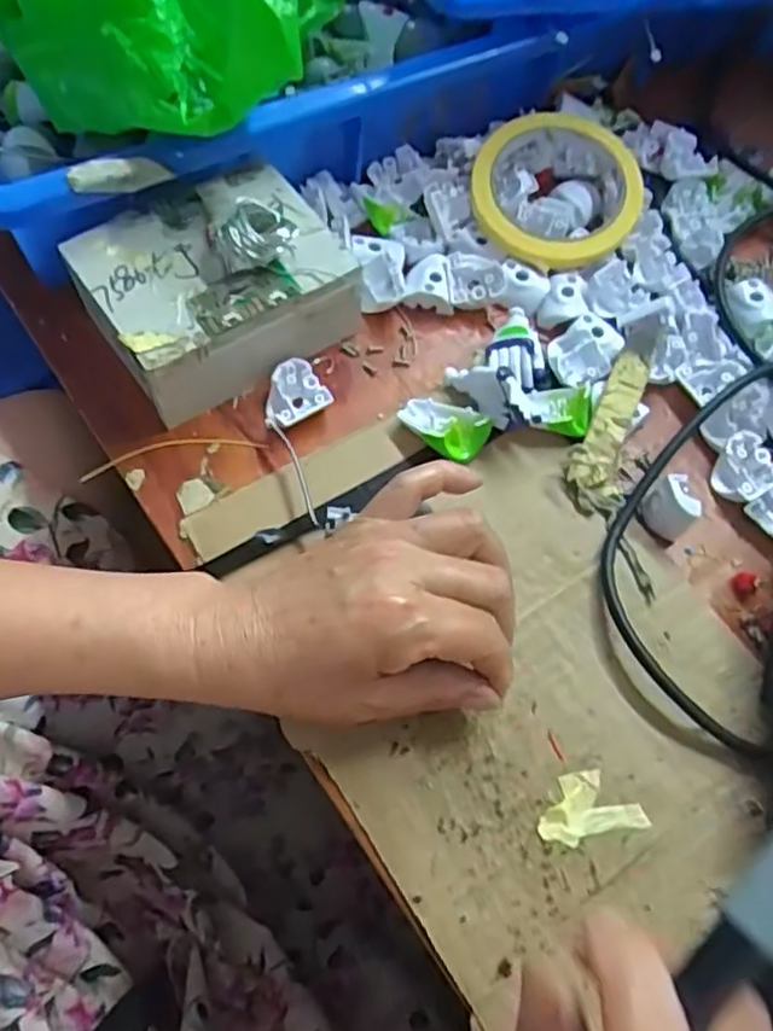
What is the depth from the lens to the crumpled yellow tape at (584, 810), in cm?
30.8
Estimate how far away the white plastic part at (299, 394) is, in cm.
38.2
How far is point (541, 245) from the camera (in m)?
0.422
